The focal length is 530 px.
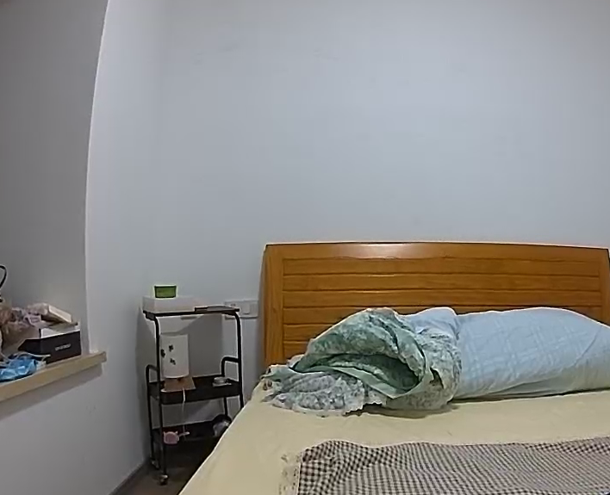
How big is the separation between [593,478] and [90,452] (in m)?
1.618

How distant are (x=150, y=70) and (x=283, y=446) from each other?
1954 millimetres

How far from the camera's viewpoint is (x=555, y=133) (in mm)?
2536

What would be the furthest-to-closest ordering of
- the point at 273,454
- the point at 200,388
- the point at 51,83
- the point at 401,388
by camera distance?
the point at 200,388 → the point at 51,83 → the point at 401,388 → the point at 273,454

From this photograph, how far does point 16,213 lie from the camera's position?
1827 mm

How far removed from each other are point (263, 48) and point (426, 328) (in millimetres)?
1739

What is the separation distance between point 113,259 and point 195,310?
42.6cm

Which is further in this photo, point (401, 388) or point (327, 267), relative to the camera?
point (327, 267)

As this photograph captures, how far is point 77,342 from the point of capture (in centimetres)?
174.8

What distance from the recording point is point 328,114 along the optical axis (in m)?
2.585

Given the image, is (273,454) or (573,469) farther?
(273,454)

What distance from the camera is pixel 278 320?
7.863ft

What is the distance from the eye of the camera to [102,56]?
191.1 centimetres

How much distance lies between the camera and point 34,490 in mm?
1300

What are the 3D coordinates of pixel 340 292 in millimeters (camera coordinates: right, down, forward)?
(163, 205, 2419)

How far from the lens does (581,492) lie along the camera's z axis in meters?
0.841

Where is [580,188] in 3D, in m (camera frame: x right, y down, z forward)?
(1.412, -0.358, 2.502)

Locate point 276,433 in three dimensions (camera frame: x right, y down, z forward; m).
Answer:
(-0.081, 0.488, 1.343)

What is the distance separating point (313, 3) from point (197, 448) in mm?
2310

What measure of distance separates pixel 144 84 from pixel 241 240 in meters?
0.903

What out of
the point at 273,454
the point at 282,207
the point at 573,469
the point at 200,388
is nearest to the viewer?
the point at 573,469

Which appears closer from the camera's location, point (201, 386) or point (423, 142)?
point (201, 386)

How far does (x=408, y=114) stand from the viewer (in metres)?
2.572
